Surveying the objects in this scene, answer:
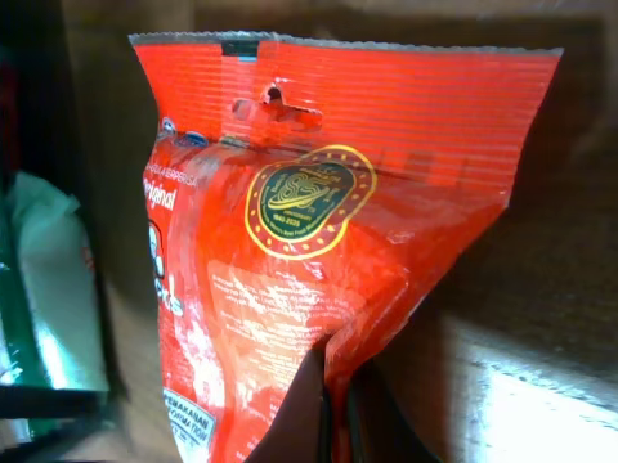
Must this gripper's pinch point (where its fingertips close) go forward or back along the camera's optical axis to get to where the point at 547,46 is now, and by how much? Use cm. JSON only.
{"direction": "back", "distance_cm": 1.8}

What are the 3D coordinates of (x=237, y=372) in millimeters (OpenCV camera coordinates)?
(-19, 38, 115)

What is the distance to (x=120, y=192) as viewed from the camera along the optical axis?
189 millimetres

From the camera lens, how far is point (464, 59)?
0.277ft

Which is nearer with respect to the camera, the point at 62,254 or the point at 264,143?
the point at 264,143

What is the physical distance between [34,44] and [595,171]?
0.25m

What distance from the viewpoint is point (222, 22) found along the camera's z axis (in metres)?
0.13

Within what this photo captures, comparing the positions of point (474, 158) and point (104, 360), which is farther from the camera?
point (104, 360)

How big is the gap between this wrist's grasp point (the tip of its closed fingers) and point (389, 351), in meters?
0.03

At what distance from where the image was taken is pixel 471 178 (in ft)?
0.29

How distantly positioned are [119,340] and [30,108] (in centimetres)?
13.5

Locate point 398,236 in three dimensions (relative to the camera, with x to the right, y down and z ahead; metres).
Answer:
(0.018, 0.001, 0.082)

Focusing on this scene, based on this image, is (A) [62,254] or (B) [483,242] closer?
(B) [483,242]

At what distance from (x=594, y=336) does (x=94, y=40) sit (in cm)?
20.3

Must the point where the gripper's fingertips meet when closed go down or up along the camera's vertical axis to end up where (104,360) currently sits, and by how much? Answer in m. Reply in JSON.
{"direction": "down", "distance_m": 0.037}

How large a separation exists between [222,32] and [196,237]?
6.5 centimetres

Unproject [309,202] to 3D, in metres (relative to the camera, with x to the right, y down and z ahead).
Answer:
(0.000, -0.007, 0.094)

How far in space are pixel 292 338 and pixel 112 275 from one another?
0.15 metres

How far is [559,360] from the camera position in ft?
0.29

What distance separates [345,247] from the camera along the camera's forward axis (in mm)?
86

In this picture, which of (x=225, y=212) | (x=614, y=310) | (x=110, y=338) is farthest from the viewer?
(x=110, y=338)

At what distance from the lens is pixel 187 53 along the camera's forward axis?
12.7 centimetres

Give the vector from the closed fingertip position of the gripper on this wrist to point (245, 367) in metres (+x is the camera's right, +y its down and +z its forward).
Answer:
(-0.021, 0.002, 0.017)

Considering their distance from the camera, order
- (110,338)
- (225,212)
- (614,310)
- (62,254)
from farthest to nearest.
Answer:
(110,338), (62,254), (225,212), (614,310)

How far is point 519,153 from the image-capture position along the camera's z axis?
0.08 meters

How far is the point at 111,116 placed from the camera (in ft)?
0.60
